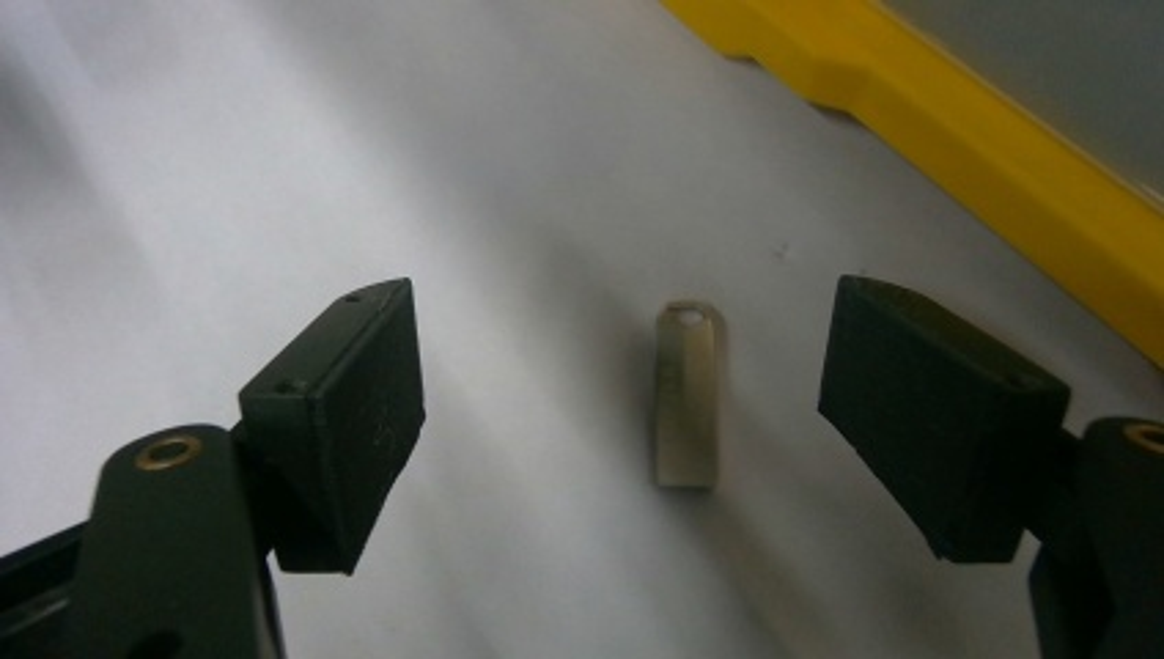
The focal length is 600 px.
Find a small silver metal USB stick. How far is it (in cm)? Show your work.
Location: (687, 399)
Edge pixels: (683, 486), (691, 303)
Apparent size = sqrt((691 - 683)^2 + (486 - 303)^2) = 183 px
Actual size: about 3.9 cm
Depth = focal length * actual size / apparent size = 600 * 3.9 / 183 = 12.8 cm
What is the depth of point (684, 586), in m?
0.118
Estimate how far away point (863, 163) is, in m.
0.134
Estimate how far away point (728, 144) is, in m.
0.140
